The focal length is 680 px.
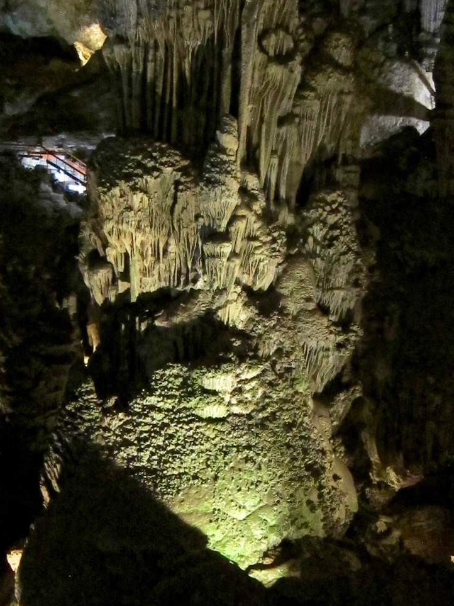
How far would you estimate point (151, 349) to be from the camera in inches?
281

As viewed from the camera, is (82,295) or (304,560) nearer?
(304,560)

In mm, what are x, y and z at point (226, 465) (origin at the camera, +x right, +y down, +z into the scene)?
(-10, 1674, 7047)

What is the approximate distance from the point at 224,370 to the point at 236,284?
0.94m

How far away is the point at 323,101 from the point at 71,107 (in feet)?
28.5

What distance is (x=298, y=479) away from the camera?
24.0 feet

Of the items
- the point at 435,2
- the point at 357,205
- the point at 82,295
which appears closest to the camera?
the point at 357,205

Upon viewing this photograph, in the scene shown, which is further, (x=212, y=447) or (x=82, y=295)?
(x=82, y=295)

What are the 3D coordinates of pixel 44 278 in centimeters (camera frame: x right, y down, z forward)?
(-339, -46, 1257)

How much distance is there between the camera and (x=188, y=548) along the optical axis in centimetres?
675

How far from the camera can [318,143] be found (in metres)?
7.96

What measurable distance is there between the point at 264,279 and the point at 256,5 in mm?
2820

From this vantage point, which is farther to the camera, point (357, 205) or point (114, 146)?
point (357, 205)

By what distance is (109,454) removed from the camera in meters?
7.03

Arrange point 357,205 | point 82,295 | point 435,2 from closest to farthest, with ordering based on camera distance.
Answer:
point 357,205 < point 82,295 < point 435,2

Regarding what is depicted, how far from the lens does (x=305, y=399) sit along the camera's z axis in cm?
766

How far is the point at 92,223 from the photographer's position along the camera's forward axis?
24.4 ft

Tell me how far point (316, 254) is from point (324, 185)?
851 mm

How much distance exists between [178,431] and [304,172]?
3.44 meters

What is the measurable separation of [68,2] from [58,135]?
9.30ft

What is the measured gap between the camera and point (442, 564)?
506 cm

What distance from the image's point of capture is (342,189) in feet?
26.4

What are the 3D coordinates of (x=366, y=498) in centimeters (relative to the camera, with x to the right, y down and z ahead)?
(179, 250, 877)
